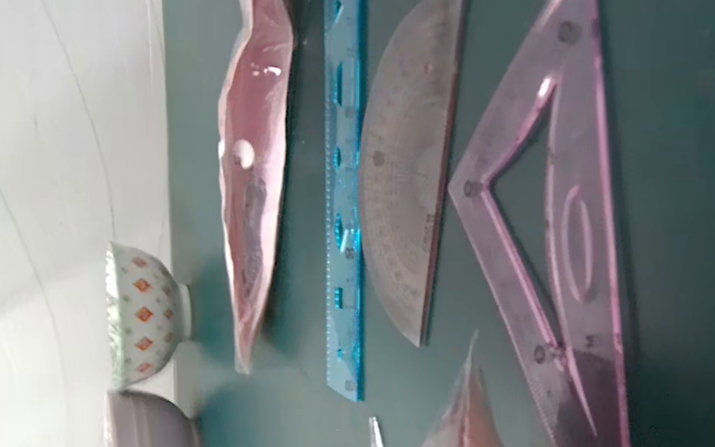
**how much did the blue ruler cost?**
the photo doesn't show a price, so i can't tell what it cost.

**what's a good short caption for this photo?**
measuring tools and bowls, seen sideways

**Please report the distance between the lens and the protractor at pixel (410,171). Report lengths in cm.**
The camera's distance to the protractor at pixel (410,171) comes out to 19.8 centimetres.

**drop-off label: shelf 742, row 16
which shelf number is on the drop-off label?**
the label says shelf 742.

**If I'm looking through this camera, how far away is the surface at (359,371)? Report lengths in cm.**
The z-distance from the camera to the surface at (359,371) is 22.8 centimetres.

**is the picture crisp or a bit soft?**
a bit soft and blurry

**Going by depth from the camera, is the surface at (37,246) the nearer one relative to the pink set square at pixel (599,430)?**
No.

